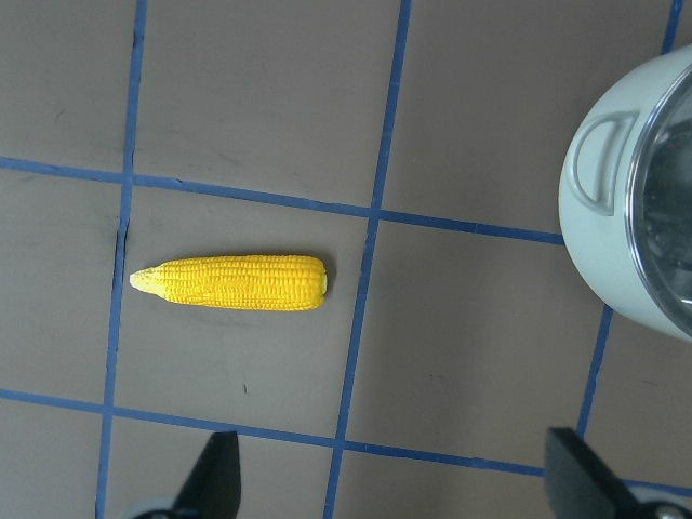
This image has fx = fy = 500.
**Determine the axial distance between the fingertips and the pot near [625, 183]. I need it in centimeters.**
19.3 centimeters.

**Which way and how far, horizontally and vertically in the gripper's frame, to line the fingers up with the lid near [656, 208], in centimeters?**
Right 25.6 centimeters, up 7.4 centimeters.

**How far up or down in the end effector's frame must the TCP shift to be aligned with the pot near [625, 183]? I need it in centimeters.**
Up 9.1 centimeters.

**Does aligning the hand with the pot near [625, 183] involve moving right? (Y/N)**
Y.

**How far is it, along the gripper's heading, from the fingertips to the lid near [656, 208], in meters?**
0.283 meters.

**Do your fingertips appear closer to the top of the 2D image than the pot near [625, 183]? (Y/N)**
N.

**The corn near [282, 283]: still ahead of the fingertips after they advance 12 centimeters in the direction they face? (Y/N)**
Y.

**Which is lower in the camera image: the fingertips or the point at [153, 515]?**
The point at [153, 515].

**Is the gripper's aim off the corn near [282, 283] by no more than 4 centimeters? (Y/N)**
N.

